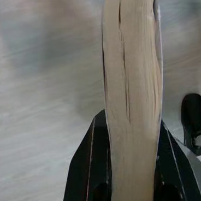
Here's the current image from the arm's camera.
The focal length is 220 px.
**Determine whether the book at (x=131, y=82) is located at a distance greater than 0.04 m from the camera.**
Yep

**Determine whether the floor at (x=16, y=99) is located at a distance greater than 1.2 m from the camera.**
Nope

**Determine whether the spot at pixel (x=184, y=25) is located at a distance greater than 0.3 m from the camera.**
Yep

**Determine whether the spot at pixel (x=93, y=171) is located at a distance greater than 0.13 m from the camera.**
Nope

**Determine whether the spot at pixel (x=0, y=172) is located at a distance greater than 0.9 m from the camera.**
Nope

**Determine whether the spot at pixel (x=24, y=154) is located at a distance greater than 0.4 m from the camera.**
Yep

